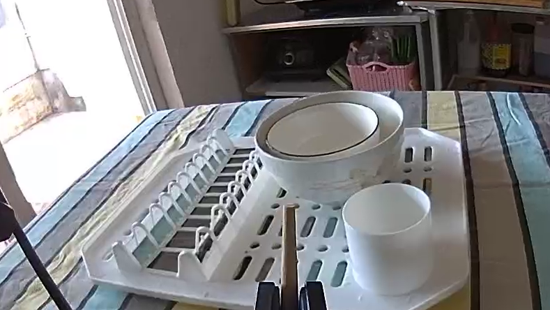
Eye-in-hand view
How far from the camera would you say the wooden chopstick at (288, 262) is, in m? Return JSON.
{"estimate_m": 0.135}

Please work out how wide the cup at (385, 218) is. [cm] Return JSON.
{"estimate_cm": 6.2}

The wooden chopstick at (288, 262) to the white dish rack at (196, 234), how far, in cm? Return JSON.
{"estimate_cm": 32.7}

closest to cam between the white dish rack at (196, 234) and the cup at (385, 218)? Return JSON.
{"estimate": "cup"}

